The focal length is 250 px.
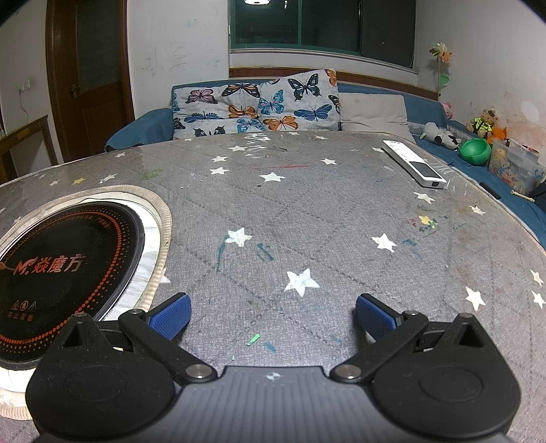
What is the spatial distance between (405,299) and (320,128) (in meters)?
1.67

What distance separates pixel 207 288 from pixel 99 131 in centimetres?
259.8

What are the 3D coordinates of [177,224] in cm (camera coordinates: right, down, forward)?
(-8.9, -1.1, 22.4)

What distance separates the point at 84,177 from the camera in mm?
331

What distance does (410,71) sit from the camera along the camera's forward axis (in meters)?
2.14

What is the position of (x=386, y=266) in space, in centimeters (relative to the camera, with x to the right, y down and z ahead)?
(8.7, 2.3, 17.9)

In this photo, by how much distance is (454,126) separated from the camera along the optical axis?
5.566 feet

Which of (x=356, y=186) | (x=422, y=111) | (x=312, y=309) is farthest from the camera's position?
(x=422, y=111)

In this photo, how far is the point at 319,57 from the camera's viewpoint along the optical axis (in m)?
2.02

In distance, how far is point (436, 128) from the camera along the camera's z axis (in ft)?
5.46

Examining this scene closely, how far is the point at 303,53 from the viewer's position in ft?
6.53

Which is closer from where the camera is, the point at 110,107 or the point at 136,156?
the point at 136,156

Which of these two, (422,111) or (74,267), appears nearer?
(74,267)

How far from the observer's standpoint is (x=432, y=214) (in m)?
0.24

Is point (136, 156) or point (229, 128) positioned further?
point (229, 128)

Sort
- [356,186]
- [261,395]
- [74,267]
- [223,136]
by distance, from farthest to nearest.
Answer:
[223,136]
[356,186]
[74,267]
[261,395]

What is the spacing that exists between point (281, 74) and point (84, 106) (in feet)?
6.26

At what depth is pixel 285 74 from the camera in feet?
6.12

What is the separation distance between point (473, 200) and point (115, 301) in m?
0.43

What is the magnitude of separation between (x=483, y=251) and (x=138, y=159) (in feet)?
1.62

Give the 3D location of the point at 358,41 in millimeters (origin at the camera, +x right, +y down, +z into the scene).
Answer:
(939, -2147, 2051)

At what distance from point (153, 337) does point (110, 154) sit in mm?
486

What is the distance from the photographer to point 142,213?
244 mm
